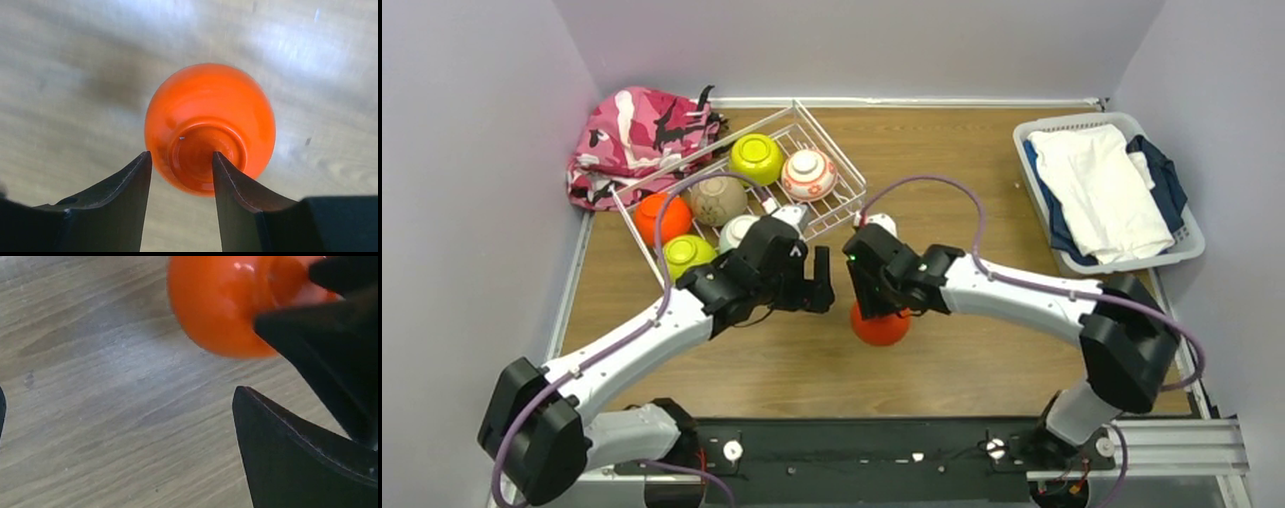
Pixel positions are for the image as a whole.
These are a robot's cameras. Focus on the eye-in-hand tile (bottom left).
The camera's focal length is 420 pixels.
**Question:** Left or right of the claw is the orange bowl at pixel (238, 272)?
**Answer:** right

